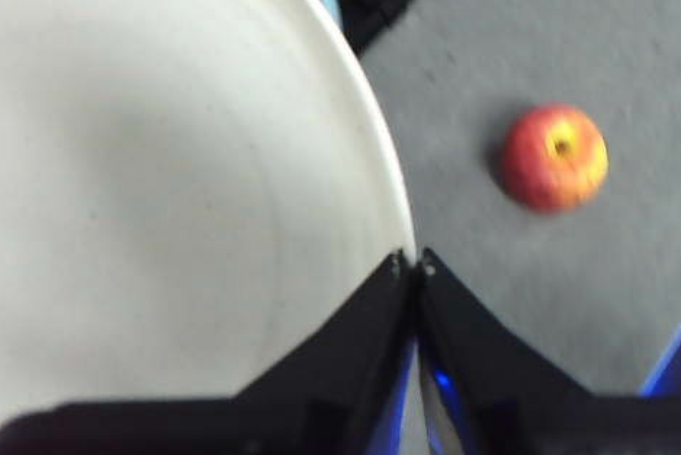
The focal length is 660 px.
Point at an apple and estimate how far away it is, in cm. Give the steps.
Pixel: (553, 157)
Edge pixels: (501, 157), (607, 157)
Size in pixels = 607 − 501 = 106 px
Real size ≈ 7.2 cm
Distance from the camera = focal length × real size / size in pixels = 660 × 7.2 / 106 = 44.8 cm
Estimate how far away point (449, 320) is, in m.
0.098
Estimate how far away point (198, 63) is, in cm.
15.8
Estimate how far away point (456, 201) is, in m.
0.492
